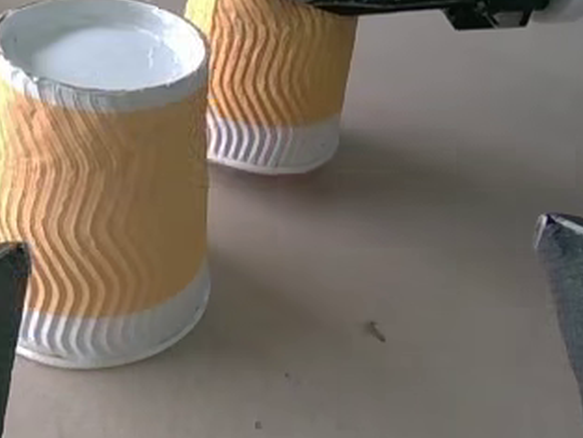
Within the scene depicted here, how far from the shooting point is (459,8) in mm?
246

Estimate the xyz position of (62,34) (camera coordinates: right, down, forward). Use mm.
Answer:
(-59, -47, 184)

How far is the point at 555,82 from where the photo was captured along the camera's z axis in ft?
1.30

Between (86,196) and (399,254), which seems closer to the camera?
(86,196)

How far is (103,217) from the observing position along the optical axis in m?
0.18

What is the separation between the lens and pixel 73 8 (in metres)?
0.19

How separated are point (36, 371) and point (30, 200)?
1.98 inches

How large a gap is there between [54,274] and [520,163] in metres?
0.22

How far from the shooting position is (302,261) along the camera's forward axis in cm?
25.3

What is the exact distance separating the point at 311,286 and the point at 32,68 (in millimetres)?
116

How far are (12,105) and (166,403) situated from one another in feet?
0.29

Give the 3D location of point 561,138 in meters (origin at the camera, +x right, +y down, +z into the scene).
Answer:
(0.123, -0.037, 0.351)

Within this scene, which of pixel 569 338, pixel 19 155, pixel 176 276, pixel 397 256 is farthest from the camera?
pixel 397 256

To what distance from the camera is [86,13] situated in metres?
0.19

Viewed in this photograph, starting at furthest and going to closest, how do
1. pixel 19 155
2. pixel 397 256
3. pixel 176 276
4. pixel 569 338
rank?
pixel 397 256 → pixel 176 276 → pixel 19 155 → pixel 569 338

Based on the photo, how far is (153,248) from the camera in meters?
0.20

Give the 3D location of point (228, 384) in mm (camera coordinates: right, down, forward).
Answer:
(-18, 47, 207)

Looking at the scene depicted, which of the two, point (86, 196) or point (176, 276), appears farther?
point (176, 276)

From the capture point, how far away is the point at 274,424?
200 mm

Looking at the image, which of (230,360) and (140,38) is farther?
(230,360)

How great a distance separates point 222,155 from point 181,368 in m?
0.09

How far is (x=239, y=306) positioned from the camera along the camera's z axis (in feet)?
0.76

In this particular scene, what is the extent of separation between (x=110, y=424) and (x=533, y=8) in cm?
18.2
